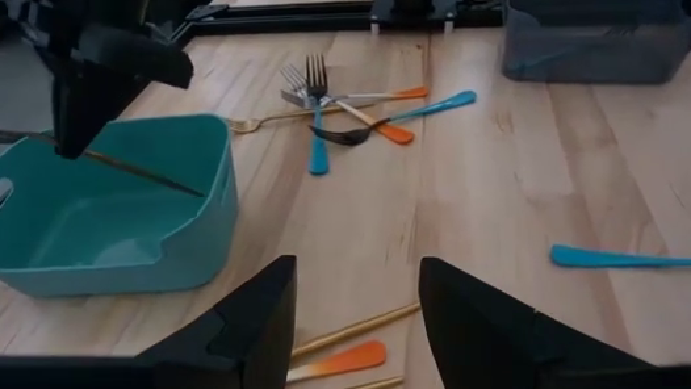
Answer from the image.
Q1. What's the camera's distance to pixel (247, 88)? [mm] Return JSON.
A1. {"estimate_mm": 564}

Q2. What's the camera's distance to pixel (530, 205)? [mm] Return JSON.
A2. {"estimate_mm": 368}

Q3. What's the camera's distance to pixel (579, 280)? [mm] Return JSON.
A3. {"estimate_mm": 311}

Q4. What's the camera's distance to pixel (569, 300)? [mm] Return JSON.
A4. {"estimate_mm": 299}

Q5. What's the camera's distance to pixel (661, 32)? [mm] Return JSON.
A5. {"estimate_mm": 463}

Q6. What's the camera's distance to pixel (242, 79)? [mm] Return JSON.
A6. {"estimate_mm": 585}

